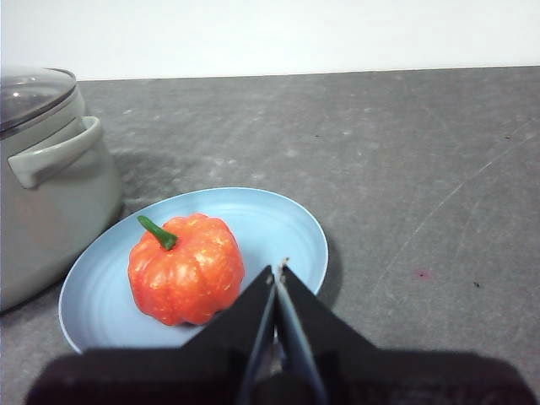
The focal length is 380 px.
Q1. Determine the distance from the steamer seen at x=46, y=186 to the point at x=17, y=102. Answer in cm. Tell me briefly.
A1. Roughly 17.5cm.

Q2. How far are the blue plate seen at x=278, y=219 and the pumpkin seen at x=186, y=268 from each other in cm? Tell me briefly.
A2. Best guess: 12.3cm.

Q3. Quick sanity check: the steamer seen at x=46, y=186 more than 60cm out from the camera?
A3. No

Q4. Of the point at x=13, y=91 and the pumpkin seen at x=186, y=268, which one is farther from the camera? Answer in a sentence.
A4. That would be the point at x=13, y=91.

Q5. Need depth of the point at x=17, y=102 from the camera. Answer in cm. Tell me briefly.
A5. About 38.9cm from the camera.

